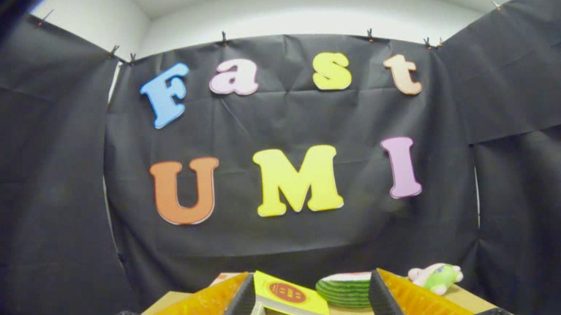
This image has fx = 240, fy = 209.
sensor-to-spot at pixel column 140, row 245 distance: 34.8 inches
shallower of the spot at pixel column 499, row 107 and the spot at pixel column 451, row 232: the spot at pixel column 499, row 107
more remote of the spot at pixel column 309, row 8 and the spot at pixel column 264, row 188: the spot at pixel column 309, row 8
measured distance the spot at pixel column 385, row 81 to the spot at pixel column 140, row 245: 58.4 inches
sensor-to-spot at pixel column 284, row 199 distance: 36.6 inches
